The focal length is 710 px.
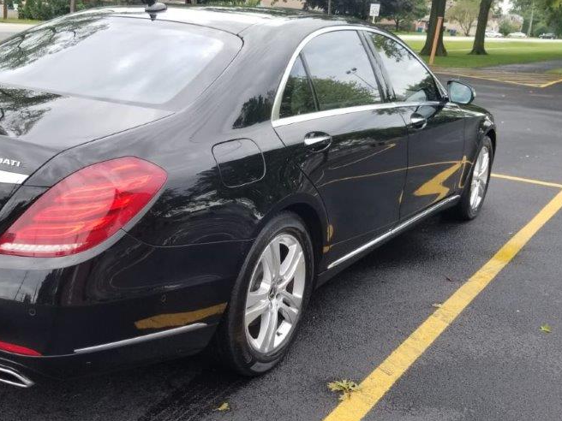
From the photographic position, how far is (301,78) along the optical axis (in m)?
3.32

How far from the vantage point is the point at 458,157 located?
5112mm

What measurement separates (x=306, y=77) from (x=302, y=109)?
0.60 feet

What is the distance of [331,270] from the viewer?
12.0 ft

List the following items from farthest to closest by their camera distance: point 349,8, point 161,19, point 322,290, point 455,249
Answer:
point 349,8 → point 455,249 → point 322,290 → point 161,19

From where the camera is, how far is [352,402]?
3027 millimetres

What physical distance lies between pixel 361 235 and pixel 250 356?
3.64 feet

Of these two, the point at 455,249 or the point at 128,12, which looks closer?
the point at 128,12

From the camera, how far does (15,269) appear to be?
2.20m

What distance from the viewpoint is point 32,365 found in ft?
7.44

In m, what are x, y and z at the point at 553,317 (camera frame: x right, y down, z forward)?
(1.54, 0.60, 4.14)

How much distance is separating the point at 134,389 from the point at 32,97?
4.20 ft

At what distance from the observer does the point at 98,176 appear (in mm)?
2287

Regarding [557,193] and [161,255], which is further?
[557,193]

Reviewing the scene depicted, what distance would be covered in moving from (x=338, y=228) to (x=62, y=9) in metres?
55.5

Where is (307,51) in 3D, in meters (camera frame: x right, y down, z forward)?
(0.13, -0.76, 3.43)

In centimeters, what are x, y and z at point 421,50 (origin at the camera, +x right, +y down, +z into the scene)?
(711, -814, 3671)

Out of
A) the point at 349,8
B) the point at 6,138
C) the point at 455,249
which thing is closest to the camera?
the point at 6,138

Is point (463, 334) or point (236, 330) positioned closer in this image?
point (236, 330)

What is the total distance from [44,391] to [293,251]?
122 centimetres

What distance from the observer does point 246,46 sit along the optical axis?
3.14 meters

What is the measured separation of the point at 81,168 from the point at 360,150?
67.4 inches

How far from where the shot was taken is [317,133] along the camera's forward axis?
3.29 m
